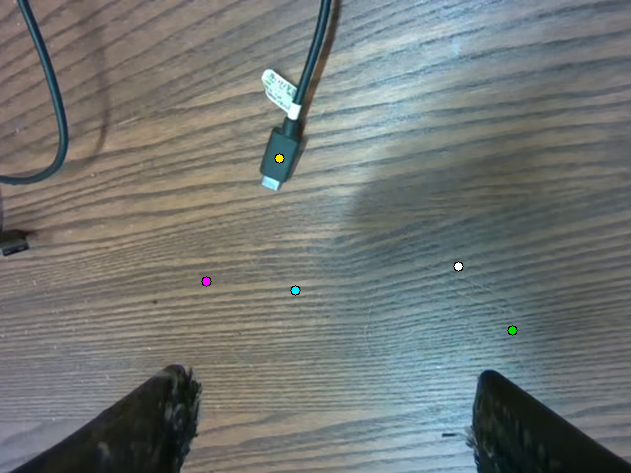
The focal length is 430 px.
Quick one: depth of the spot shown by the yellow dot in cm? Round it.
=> 18
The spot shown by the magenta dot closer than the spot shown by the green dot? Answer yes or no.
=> No.
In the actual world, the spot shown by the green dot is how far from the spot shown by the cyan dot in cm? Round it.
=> 10
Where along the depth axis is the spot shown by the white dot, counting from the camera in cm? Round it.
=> 17
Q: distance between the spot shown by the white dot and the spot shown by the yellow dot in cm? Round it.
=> 9
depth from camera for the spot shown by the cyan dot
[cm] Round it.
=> 20
